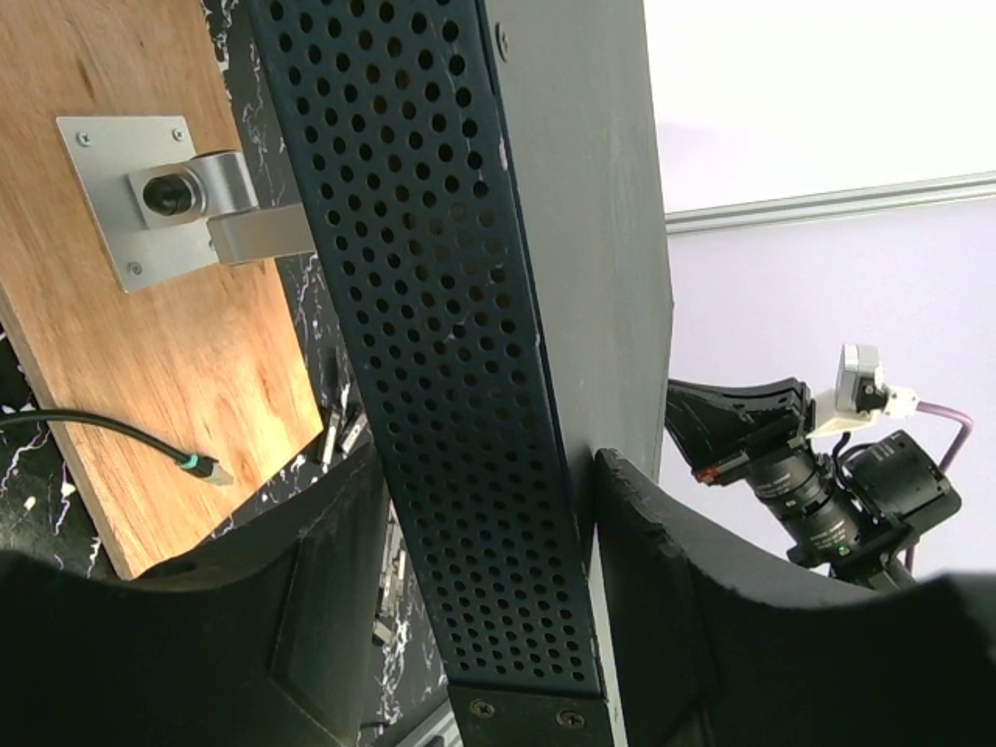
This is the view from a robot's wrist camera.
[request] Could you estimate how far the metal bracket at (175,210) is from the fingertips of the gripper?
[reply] 30.6 cm
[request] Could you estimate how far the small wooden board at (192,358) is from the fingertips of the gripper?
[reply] 33.8 cm
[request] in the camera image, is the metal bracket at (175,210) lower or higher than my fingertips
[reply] higher
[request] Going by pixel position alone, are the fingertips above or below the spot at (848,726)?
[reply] above
